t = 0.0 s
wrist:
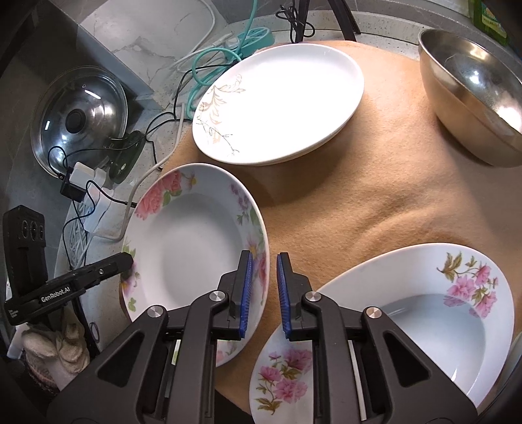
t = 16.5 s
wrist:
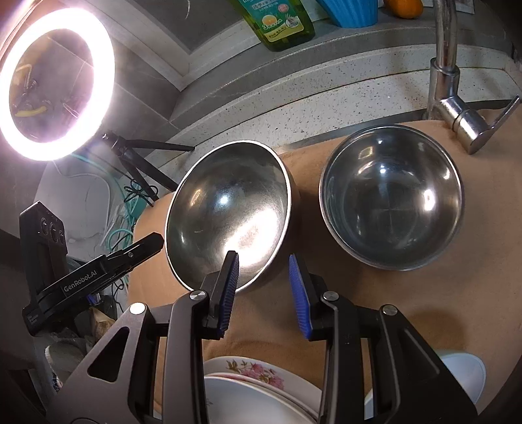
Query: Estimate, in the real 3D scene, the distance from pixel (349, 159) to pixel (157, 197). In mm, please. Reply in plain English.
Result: Taking depth into account, pixel (349, 159) and pixel (157, 197) are 381 mm apart.
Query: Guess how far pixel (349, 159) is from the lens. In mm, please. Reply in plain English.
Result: Pixel (349, 159) has a depth from the camera of 140 mm.
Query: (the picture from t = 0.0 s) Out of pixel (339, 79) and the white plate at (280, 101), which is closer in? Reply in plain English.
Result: From the camera's viewpoint, the closer of pixel (339, 79) and the white plate at (280, 101) is pixel (339, 79).
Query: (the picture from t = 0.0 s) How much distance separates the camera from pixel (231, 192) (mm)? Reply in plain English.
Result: The range from the camera to pixel (231, 192) is 150 mm.
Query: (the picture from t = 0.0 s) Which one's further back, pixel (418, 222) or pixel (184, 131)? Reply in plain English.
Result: Out of pixel (418, 222) and pixel (184, 131), the one further from the camera is pixel (184, 131).
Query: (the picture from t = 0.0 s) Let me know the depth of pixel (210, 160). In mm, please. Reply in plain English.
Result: The range from the camera to pixel (210, 160) is 209 mm.
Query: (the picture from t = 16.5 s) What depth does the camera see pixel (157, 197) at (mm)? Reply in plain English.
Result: From where the picture was taken, pixel (157, 197) is about 394 mm away.
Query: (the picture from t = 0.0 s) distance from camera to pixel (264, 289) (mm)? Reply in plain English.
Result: Seen from the camera, pixel (264, 289) lies at a depth of 110 mm.
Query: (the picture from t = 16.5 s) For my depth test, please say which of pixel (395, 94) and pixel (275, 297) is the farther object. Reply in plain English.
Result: Of pixel (395, 94) and pixel (275, 297), the camera is farther from pixel (395, 94).
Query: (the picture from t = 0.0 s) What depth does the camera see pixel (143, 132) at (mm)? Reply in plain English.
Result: The distance between the lens and pixel (143, 132) is 390 mm.
